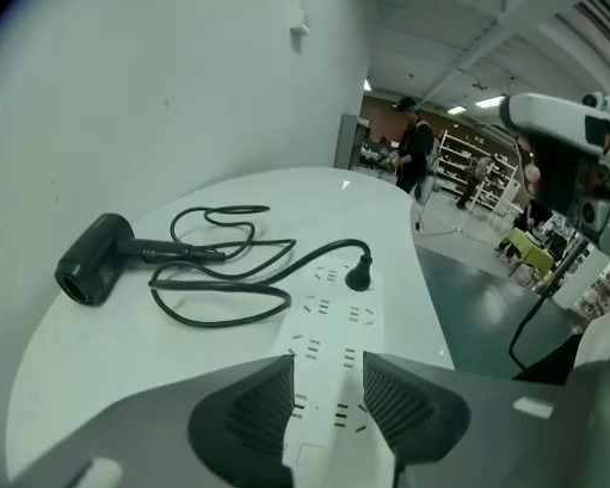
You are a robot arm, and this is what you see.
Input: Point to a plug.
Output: 357,278
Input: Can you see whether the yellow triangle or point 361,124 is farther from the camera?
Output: This image doesn't seem to have a yellow triangle in it.
